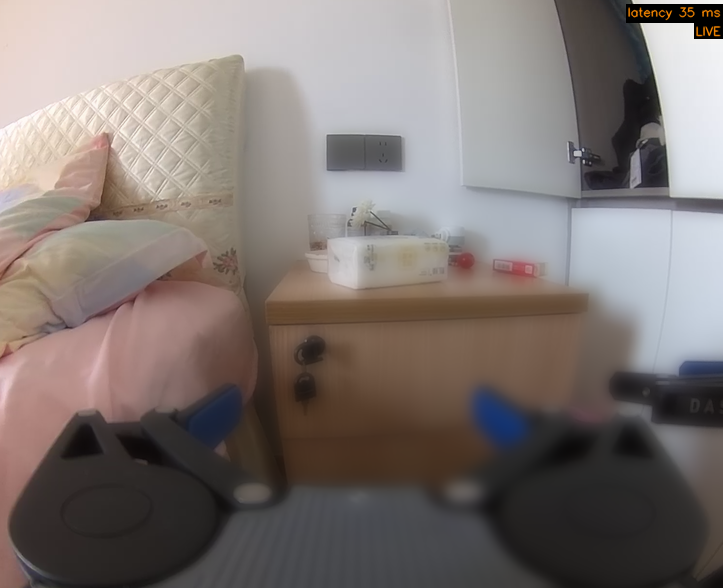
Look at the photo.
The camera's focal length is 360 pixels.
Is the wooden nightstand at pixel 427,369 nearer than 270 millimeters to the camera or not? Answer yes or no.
No.
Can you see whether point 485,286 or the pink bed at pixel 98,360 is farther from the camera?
point 485,286
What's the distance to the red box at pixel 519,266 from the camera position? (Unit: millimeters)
543
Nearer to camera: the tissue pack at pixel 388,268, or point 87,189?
tissue pack at pixel 388,268
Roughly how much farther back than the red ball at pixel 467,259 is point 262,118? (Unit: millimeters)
114
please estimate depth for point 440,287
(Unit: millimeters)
433
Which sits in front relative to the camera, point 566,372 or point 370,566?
point 370,566
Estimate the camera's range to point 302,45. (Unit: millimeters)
704
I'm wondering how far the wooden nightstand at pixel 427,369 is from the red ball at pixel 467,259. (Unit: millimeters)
290
